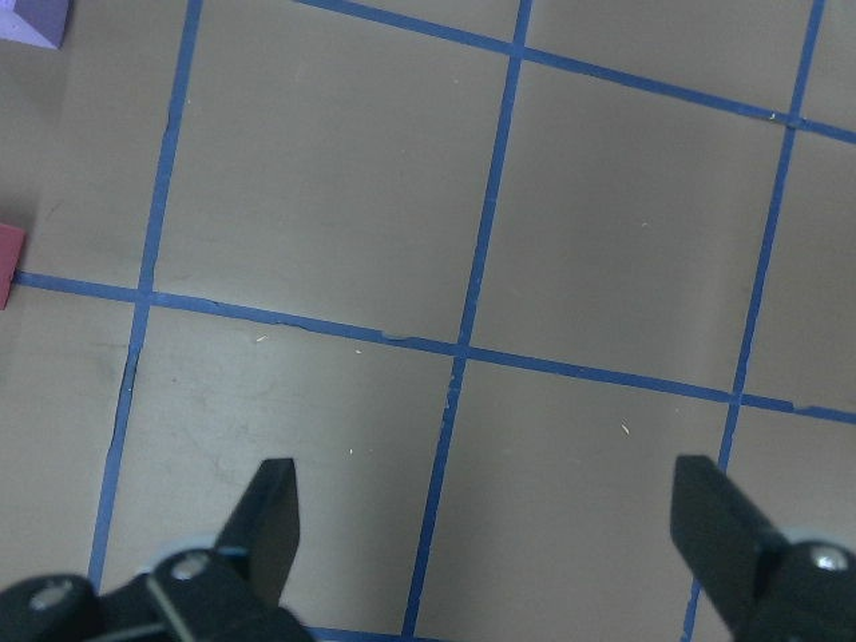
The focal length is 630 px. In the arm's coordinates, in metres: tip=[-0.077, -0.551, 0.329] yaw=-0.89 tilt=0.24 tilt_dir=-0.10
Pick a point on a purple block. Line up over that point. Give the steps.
Purple block: at (28, 23)
Going straight down, the gripper lands at: (391, 356)
Offset right in the picture ≈ -0.234 m
Offset up in the picture ≈ 0.226 m
Picture right, in the arm's axes = (cos(yaw), sin(yaw)) = (cos(-0.89), sin(-0.89)) = (0.629, -0.777)
Picture up, in the arm's axes = (-sin(yaw), cos(yaw)) = (0.777, 0.629)
Move = offset right * picture right + offset up * picture up = -0.234 * (0.629, -0.777) + 0.226 * (0.777, 0.629) = (0.028, 0.324) m
Goal = tip + move = (-0.077, -0.551) + (0.028, 0.324) = (-0.049, -0.227) m
Length of the move = sqrt(0.028^2 + 0.324^2) = 0.325 m
Lined up before the move (within 0.02 m)? 0.325 >= 0.02, so no
